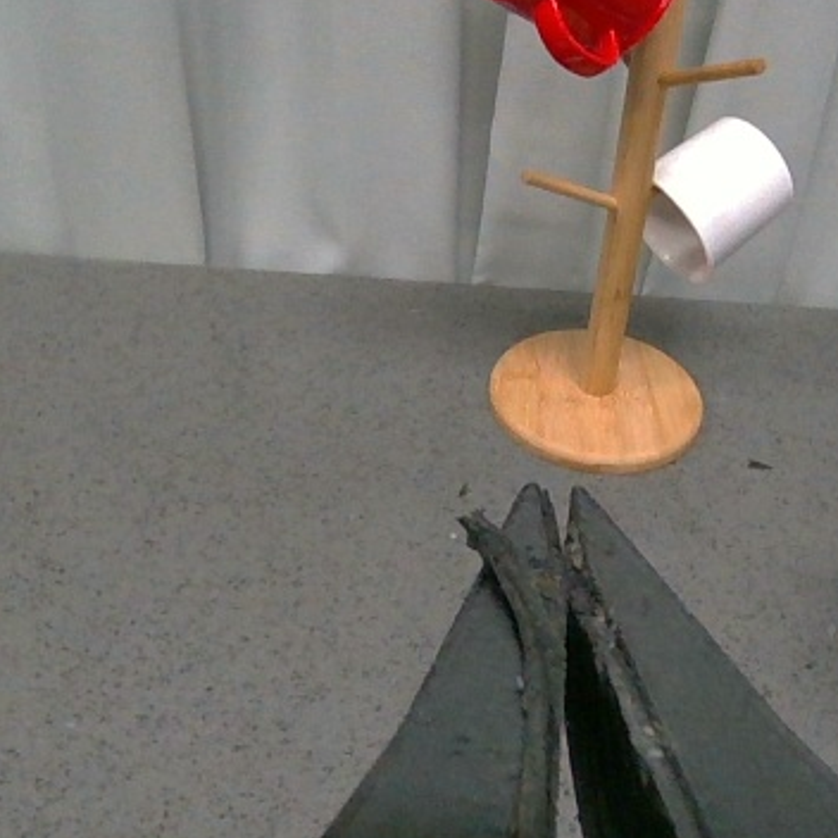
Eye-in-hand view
Which side of the wooden mug tree, right or left from the camera's view, can a gripper come in from sideways with no risk of bumping the white cup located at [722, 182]? Left
Splitting the picture with one vertical line so the wooden mug tree and the white cup land on different sides, which side gets the wooden mug tree: right or left? Left
